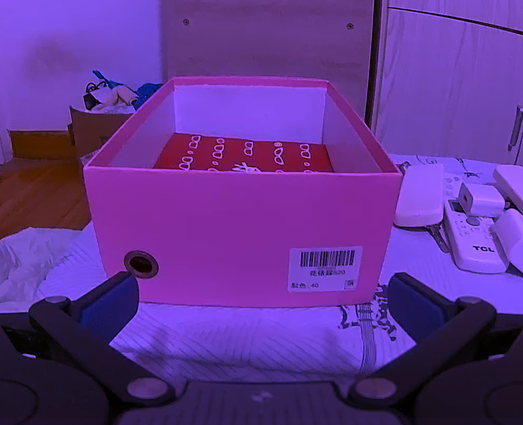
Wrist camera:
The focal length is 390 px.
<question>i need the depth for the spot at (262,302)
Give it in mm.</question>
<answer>287 mm, roughly.</answer>
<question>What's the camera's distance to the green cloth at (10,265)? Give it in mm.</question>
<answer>Roughly 739 mm from the viewpoint.</answer>
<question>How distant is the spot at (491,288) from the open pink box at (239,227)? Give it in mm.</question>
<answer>231 mm or so.</answer>
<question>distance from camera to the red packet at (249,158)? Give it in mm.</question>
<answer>470 mm or so.</answer>
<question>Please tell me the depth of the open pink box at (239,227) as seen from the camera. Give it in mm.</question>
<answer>253 mm or so.</answer>
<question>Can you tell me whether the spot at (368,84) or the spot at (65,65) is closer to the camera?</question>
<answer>Closer: the spot at (368,84)</answer>
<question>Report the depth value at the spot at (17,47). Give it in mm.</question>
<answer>It's about 1193 mm away.</answer>
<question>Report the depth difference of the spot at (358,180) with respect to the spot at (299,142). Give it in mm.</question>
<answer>Just about -267 mm.</answer>
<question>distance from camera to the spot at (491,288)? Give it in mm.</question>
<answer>299 mm or so.</answer>
